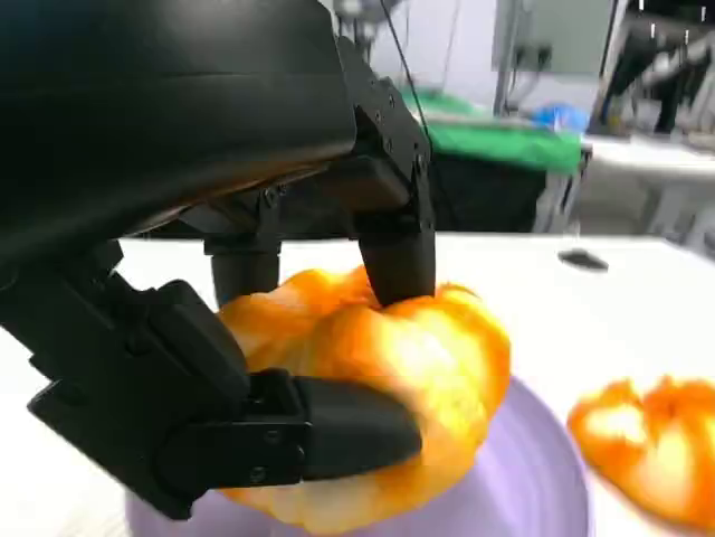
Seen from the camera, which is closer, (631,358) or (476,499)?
(476,499)

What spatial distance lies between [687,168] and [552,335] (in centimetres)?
88.4

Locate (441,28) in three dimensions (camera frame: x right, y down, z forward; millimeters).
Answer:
(367, -1135, 2045)

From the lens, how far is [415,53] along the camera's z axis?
2068 mm

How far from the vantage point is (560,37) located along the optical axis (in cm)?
125.3

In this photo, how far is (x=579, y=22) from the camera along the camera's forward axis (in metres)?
1.175

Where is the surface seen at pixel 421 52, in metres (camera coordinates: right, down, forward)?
(0.276, -1.036, 2.072)

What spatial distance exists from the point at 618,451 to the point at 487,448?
62mm

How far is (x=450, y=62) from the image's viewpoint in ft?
6.946

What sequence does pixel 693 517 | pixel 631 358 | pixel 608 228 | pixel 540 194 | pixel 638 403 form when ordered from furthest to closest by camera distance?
pixel 608 228
pixel 540 194
pixel 631 358
pixel 638 403
pixel 693 517

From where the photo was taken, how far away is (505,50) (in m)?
1.433

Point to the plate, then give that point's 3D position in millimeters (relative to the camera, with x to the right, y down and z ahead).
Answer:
[550,484], at (87, 101, 204)

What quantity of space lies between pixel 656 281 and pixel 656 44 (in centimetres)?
239.2

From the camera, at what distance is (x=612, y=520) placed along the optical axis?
0.660 ft

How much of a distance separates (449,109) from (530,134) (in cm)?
40.4

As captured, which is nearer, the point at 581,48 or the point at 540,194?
the point at 540,194

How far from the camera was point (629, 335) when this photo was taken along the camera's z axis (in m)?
0.378

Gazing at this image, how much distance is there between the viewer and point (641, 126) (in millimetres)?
2509
